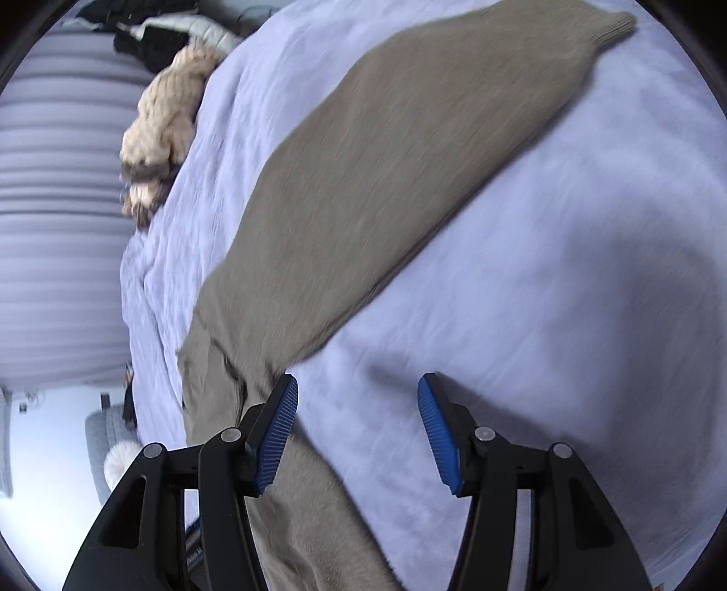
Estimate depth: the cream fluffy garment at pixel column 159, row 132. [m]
0.337 metres
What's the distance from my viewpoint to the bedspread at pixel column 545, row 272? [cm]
9.3 centimetres
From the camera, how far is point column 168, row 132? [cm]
35.0 centimetres
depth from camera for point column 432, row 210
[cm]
11.9 centimetres
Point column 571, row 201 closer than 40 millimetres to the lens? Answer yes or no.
No
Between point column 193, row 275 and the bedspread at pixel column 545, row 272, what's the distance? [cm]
39.8 centimetres
